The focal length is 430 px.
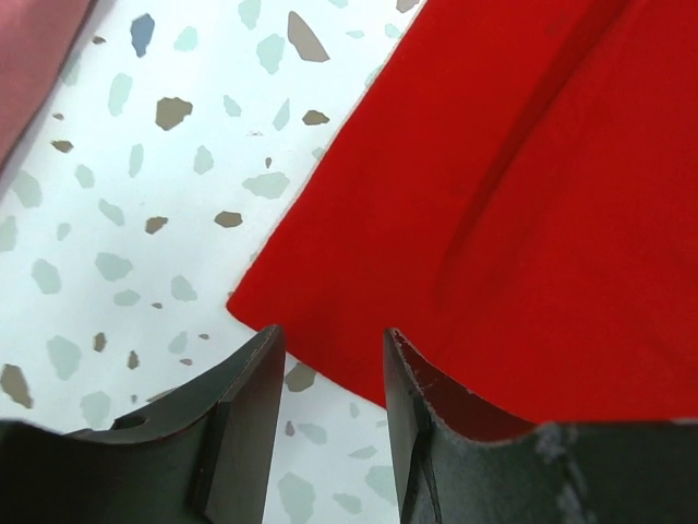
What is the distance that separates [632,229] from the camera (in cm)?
20.5

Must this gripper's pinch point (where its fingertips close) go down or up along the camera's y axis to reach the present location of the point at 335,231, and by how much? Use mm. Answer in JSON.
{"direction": "up", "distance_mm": 41}

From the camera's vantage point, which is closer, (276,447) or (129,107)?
(129,107)

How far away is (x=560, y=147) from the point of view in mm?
201

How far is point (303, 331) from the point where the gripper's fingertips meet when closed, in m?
0.073

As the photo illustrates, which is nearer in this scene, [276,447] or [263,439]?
[263,439]

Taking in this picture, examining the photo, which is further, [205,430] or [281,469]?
[281,469]

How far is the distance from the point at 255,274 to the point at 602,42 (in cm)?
19.8

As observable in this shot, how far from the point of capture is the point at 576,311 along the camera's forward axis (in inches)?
8.35

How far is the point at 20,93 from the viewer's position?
0.193 meters

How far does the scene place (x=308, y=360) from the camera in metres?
0.221

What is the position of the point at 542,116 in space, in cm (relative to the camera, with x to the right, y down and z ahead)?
(8.8, -7.0, 19.9)

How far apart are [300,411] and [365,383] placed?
0.038 meters

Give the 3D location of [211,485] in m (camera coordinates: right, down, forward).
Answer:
(-0.024, 0.036, 0.070)

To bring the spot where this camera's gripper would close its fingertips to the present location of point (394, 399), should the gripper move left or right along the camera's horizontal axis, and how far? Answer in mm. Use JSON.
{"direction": "right", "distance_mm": 18}

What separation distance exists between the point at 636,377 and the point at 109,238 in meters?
0.279

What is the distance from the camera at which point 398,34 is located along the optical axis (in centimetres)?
19.8

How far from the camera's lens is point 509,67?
0.196 m

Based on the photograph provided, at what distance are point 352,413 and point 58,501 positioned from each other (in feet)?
0.644

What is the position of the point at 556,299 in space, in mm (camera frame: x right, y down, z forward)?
(100, 17, 212)

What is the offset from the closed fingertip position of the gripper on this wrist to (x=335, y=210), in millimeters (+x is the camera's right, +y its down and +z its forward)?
(-2, -51, 60)

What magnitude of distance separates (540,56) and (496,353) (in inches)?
5.65

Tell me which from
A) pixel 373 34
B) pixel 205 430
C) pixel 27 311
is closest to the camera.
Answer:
pixel 205 430

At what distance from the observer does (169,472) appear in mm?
54

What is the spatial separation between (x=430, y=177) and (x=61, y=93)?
0.186 m

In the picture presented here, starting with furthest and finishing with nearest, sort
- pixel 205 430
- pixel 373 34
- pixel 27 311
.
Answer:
1. pixel 27 311
2. pixel 373 34
3. pixel 205 430

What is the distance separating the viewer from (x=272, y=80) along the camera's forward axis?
0.203 meters
